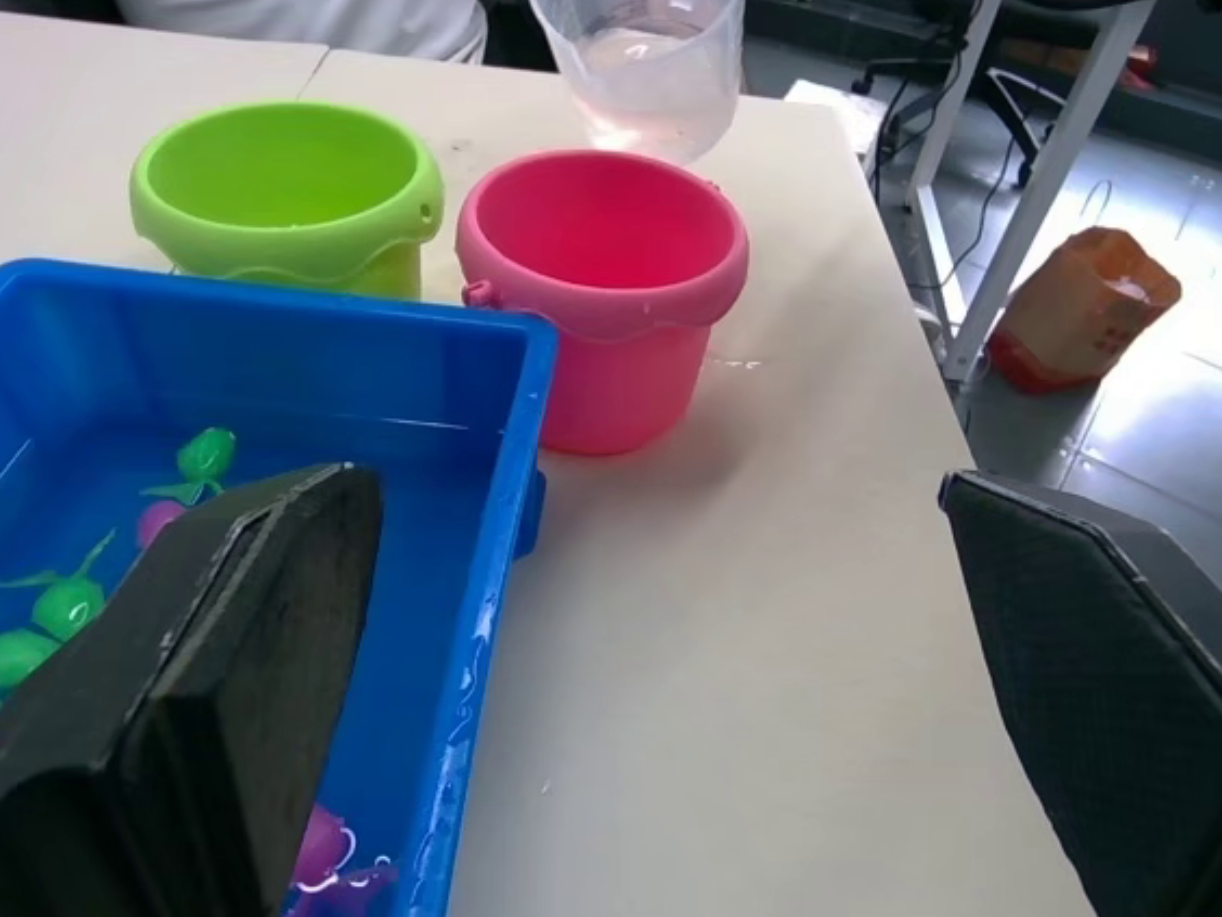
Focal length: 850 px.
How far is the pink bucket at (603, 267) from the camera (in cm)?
39.7
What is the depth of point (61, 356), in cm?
30.6
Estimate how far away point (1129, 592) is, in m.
0.07
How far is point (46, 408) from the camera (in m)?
0.30
